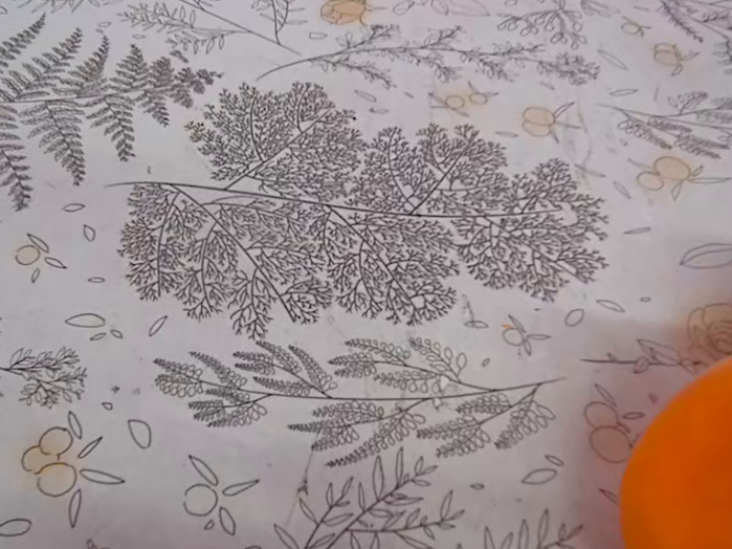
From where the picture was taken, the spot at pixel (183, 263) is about 20.7cm away.
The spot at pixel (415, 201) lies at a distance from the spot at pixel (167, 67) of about 10.8cm.
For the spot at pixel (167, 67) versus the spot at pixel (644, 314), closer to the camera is the spot at pixel (644, 314).
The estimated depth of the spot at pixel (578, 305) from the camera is 20.6cm.
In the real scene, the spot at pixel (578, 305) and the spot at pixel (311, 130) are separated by 10.3cm, point to point.
